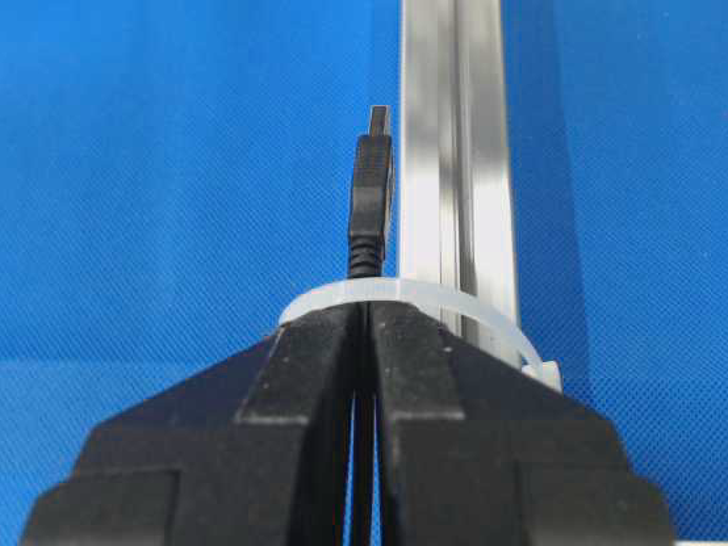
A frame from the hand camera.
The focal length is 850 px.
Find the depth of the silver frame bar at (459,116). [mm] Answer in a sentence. The photo places the silver frame bar at (459,116) at a depth of 254 millimeters.
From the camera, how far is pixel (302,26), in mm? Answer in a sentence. Pixel (302,26) appears at a camera distance of 304 millimeters.
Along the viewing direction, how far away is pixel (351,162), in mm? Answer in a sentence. The camera is separated from pixel (351,162) by 273 millimeters.
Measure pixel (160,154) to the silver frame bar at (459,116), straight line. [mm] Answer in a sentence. As the crow flies, pixel (160,154) to the silver frame bar at (459,116) is 98 millimeters.
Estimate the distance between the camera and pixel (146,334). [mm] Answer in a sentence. Along the camera's viewing axis, pixel (146,334) is 245 millimeters out.
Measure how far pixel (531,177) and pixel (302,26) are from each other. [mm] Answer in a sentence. The straight-line distance between pixel (531,177) and pixel (302,26) is 101 millimeters.
